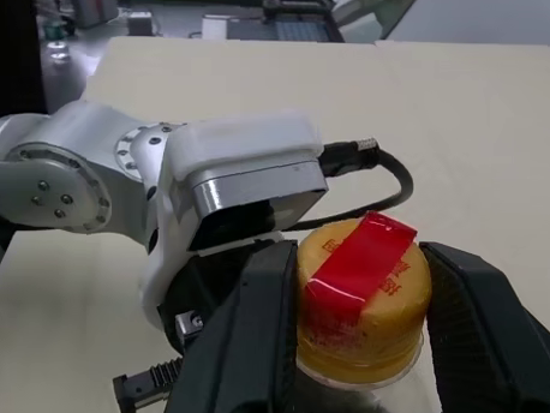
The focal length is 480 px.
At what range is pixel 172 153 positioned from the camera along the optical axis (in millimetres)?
140

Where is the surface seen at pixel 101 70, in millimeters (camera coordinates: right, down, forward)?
(-229, -181, 642)

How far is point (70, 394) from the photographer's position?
28.6 cm

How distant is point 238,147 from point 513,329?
9.3cm

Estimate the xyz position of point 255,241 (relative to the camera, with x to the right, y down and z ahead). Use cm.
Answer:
(-0.7, 1.3, 17.4)

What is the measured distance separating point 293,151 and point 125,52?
62.0 centimetres

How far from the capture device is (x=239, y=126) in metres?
0.143

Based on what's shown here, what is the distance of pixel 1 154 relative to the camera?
0.785 feet

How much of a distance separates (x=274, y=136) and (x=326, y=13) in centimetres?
113.3

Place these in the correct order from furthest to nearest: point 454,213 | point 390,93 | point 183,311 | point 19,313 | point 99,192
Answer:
point 390,93 → point 454,213 → point 19,313 → point 99,192 → point 183,311

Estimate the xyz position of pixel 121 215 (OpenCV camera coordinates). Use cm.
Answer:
(-7.6, 0.5, 24.2)

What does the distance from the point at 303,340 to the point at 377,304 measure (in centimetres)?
1.8

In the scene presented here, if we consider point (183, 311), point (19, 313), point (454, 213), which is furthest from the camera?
point (454, 213)

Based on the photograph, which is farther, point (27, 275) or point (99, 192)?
point (27, 275)

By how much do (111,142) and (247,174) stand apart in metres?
0.127

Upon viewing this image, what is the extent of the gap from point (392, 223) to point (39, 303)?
310 millimetres

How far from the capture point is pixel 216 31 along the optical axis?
1.093 m

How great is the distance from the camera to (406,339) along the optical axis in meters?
0.086

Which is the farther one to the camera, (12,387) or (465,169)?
(465,169)

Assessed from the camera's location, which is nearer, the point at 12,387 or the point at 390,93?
the point at 12,387

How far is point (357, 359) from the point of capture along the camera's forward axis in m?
0.087

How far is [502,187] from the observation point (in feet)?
1.489

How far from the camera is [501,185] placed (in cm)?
45.6
